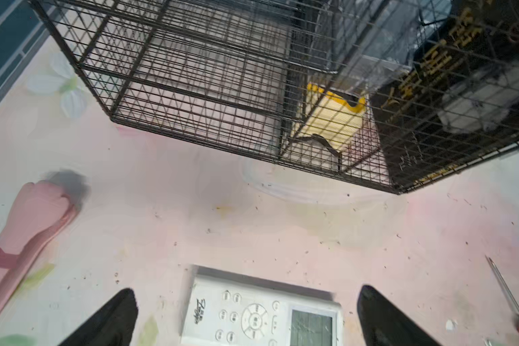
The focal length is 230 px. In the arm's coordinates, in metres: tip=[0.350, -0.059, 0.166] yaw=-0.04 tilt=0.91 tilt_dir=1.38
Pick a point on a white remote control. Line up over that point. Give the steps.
White remote control: at (236, 314)
Going straight down, the gripper lands at: (214, 286)
Offset right in the image ≈ 0.022 m
Offset up in the image ≈ -0.023 m
Image right, in the arm's axes = (cos(yaw), sin(yaw)) = (cos(-0.04), sin(-0.04)) = (0.999, -0.040)
Image up, in the arm's axes = (-sin(yaw), cos(yaw)) = (0.040, 0.999)
Move = offset right × image right + offset up × image up = 0.022 × (0.999, -0.040) + (-0.023) × (0.040, 0.999) = (0.021, -0.024) m
New position = tip + move = (0.350, -0.059) + (0.021, -0.024) = (0.371, -0.083) m
Distance to move = √(0.021² + (-0.024)²) = 0.032 m
Lined up to begin with (within 0.02 m)? 0.032 ≥ 0.02, so no
